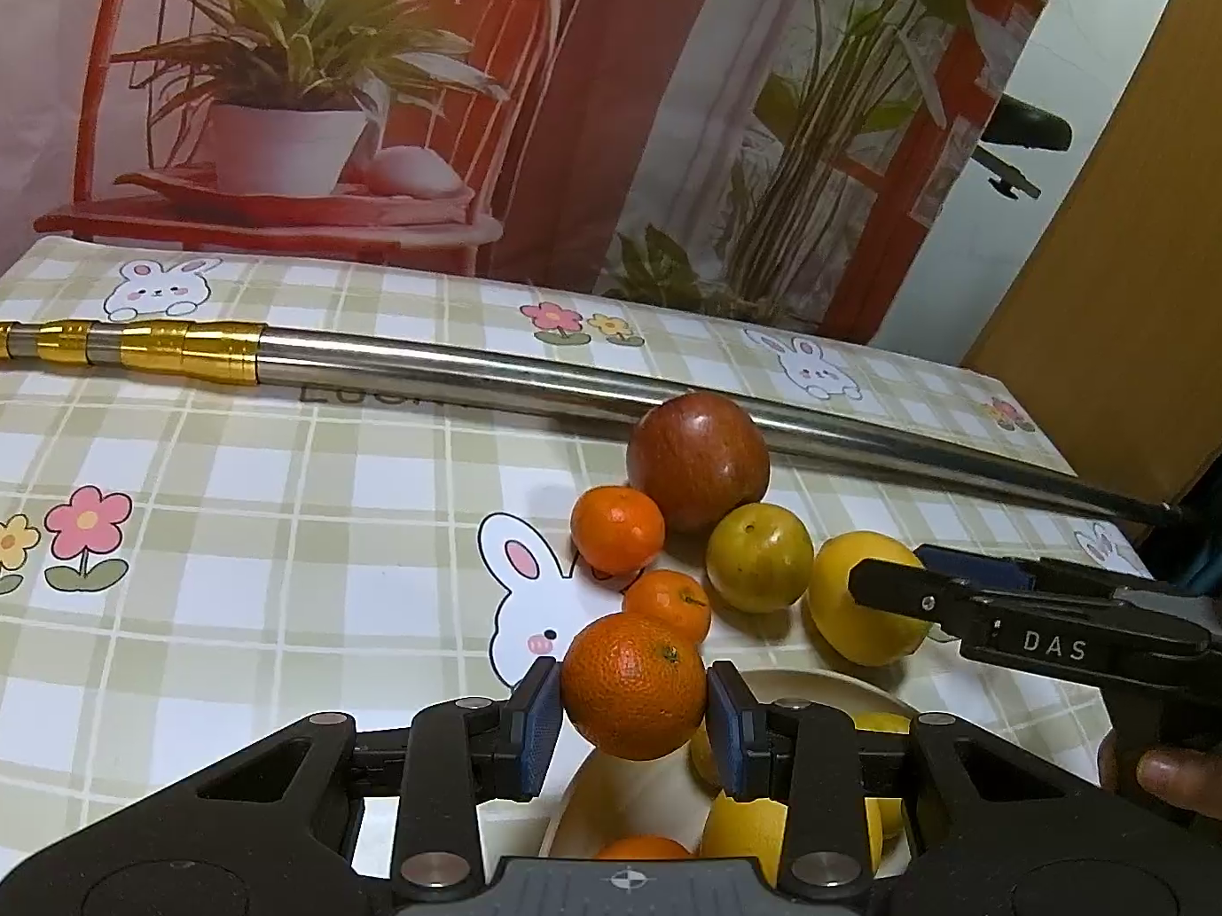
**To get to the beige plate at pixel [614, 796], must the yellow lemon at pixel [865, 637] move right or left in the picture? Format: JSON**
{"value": "left"}

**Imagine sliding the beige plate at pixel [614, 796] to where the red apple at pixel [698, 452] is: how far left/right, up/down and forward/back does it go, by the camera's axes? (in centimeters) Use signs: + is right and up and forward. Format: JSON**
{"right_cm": 3.3, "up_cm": 11.3, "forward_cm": 8.0}

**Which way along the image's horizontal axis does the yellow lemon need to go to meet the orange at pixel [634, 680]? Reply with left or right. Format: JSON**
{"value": "left"}

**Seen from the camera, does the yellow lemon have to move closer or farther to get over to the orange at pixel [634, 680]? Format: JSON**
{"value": "closer"}

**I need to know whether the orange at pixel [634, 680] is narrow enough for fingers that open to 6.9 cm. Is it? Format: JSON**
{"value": true}

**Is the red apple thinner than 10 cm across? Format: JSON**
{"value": true}

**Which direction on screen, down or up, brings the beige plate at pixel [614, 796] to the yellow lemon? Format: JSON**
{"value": "up"}

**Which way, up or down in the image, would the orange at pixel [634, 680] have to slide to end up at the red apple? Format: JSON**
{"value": "up"}

